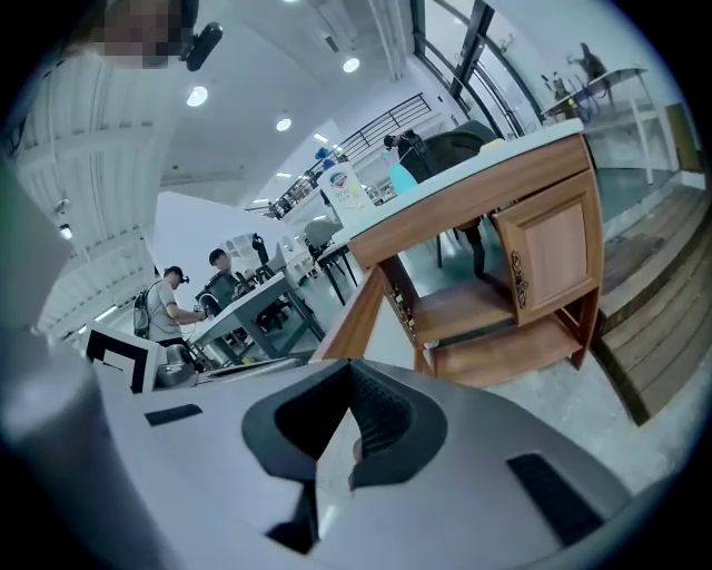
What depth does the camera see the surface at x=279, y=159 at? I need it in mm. Maybe 5741 millimeters.
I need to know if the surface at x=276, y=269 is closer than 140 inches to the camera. Yep.
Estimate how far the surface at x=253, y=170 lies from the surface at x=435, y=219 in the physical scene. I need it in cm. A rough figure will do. Looks like 816 centimeters.
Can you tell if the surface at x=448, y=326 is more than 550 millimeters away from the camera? Nope.
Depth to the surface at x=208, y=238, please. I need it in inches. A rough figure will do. Depth: 111 inches.
